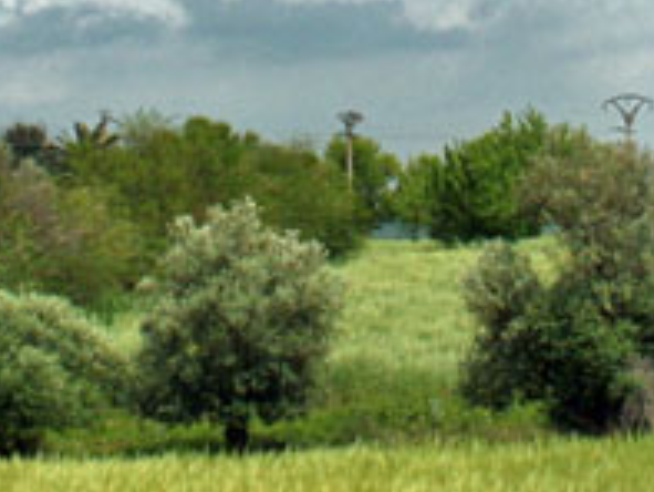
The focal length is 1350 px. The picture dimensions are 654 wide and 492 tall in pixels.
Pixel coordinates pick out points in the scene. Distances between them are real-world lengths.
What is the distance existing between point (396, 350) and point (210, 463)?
99.4 feet

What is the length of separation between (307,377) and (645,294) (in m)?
8.78

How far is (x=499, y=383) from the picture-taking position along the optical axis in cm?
2956

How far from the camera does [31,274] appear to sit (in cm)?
6536

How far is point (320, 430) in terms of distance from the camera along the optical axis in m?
35.8

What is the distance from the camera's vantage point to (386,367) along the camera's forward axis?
1567 inches

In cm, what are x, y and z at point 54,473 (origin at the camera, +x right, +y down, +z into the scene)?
(-230, 192, 1159)

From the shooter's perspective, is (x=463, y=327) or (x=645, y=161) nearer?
(x=645, y=161)

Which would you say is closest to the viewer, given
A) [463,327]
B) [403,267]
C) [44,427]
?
[44,427]

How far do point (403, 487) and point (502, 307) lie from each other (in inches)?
820

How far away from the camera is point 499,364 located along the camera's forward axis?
29563 millimetres

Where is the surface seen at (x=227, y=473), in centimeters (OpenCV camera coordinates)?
(-79, 181, 1088)

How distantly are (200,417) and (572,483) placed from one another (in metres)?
24.4

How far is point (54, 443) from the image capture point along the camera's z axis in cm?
3914

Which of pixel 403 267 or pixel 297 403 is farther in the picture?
pixel 403 267

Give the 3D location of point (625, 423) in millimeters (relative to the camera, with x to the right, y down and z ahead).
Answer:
(6172, 3652, 27926)

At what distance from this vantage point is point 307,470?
36.0ft

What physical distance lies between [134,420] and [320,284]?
426 inches

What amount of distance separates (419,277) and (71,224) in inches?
701

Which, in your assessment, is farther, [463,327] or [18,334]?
[463,327]

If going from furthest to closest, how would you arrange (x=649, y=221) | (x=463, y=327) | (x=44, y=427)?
(x=463, y=327), (x=44, y=427), (x=649, y=221)

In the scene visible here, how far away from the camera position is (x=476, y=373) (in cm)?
2986

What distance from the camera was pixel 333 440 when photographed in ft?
114
